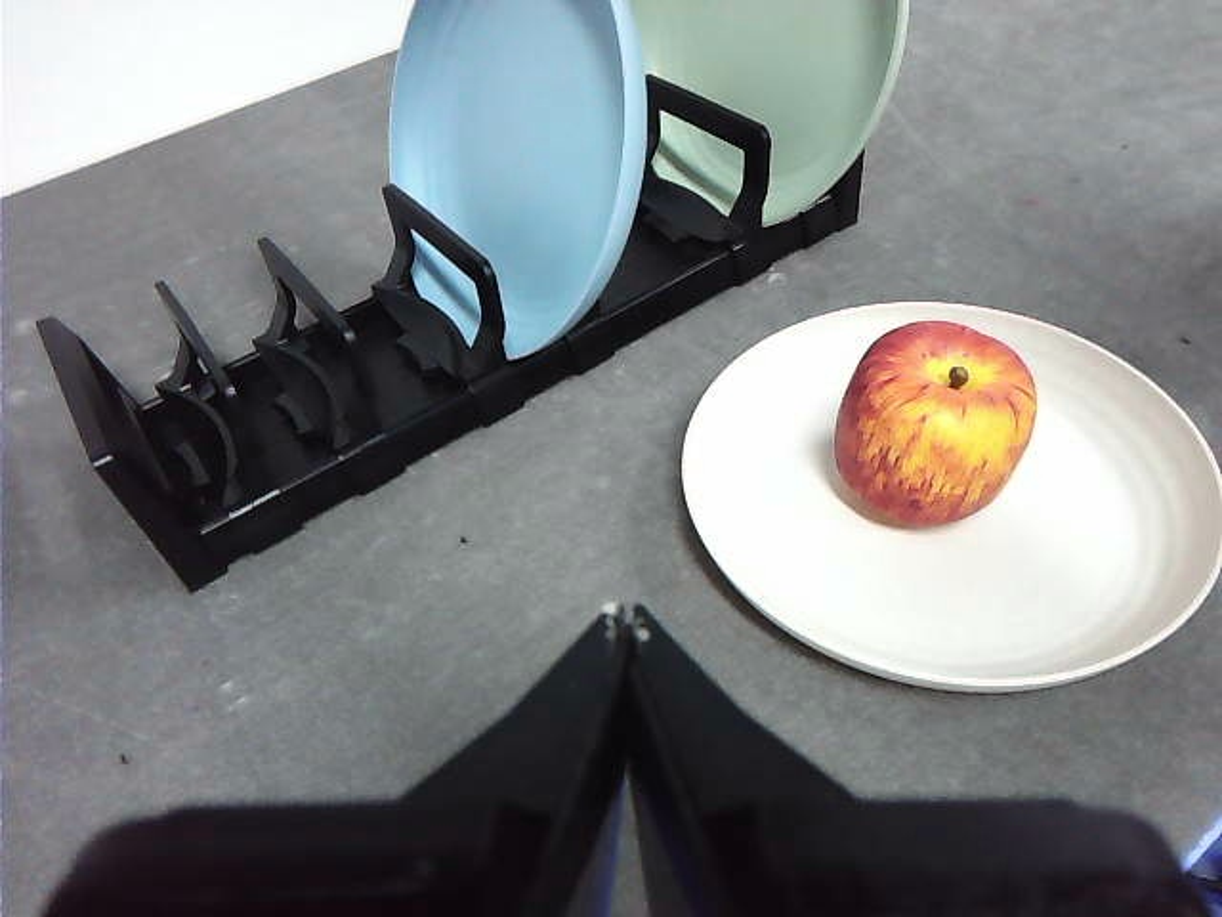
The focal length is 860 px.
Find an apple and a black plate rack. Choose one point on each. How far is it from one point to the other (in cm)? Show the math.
Apple: pixel (936, 419), depth ~ 30.9 cm
Black plate rack: pixel (252, 444), depth ~ 40.7 cm
Difference across the image ~ 28.4 cm
Depth difference = 40.7 - 30.9 = 9.8 cm
Distance = sqrt(difference across the image**2 + depth difference**2) = sqrt(28.4**2 + 9.8**2) = 30.0 cm
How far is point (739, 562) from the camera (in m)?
0.334
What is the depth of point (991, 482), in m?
0.317
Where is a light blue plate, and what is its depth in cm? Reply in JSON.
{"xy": [520, 94], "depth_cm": 42.0}
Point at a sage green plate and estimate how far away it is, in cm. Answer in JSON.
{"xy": [808, 67], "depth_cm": 44.8}
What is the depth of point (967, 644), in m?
0.309
